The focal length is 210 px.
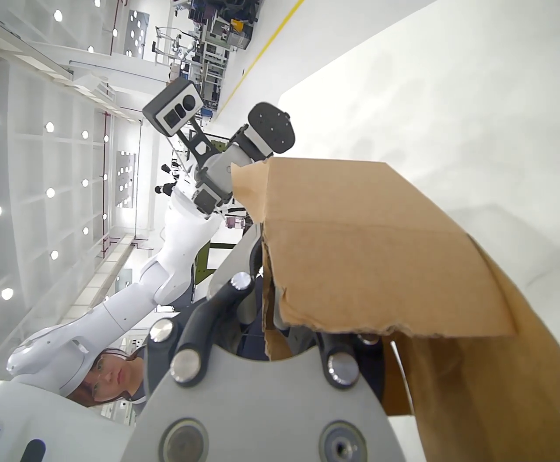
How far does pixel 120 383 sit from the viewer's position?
2.180 feet

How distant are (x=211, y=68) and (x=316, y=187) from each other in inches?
231.97

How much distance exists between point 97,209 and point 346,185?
26.805 feet

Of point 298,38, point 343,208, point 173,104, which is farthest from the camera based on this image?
point 298,38

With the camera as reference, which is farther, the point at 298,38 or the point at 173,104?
the point at 298,38

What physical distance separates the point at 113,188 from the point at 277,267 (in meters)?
8.039

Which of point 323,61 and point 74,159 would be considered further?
point 74,159

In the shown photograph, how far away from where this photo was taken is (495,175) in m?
0.184

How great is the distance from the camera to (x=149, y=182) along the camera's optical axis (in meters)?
6.343

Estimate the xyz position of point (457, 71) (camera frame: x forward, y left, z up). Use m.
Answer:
(0.215, -0.210, 0.169)

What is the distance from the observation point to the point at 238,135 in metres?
0.246

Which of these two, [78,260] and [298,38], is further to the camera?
[78,260]

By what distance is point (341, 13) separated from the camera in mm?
1395

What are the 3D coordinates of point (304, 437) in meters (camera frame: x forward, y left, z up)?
(0.042, -0.007, -0.049)

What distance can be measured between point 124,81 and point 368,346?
258.55 inches

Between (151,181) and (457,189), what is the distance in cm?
743.3

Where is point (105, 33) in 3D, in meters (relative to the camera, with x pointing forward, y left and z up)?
(4.819, 4.385, 4.804)

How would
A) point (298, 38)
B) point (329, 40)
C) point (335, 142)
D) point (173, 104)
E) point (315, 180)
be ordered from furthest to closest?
1. point (298, 38)
2. point (329, 40)
3. point (335, 142)
4. point (173, 104)
5. point (315, 180)

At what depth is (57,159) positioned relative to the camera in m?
4.572

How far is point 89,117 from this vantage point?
5569mm

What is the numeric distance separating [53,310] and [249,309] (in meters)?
6.899

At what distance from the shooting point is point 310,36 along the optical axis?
1.739 meters

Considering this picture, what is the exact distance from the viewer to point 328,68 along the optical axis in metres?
0.433
